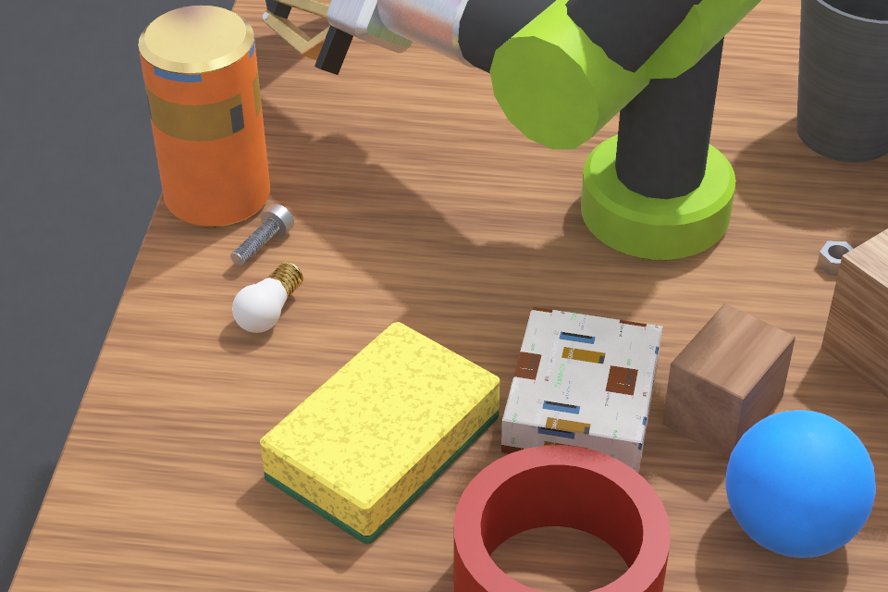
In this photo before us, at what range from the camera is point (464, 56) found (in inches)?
35.43

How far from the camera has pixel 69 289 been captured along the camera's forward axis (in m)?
1.987

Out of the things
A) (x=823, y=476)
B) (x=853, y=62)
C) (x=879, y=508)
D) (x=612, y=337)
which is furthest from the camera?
(x=853, y=62)

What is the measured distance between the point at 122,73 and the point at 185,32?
147.3cm

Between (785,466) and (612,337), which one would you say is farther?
(612,337)

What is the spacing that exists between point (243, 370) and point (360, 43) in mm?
321

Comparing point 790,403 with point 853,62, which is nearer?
point 790,403

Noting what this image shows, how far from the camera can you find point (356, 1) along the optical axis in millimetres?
939

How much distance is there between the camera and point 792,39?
1.104 metres

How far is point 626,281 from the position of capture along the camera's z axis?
36.41 inches

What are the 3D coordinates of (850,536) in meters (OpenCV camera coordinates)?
(0.194, 0.115, 0.749)

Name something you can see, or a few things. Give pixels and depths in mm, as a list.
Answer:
- ball (800, 484): 733 mm
- can (206, 115): 898 mm

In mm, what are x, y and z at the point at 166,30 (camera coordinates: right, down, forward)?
(-159, -152, 900)

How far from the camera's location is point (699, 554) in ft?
2.563

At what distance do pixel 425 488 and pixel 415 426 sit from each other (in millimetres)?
34

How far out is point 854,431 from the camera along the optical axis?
83.9 centimetres

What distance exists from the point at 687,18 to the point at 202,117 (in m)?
0.281

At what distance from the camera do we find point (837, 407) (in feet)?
2.795
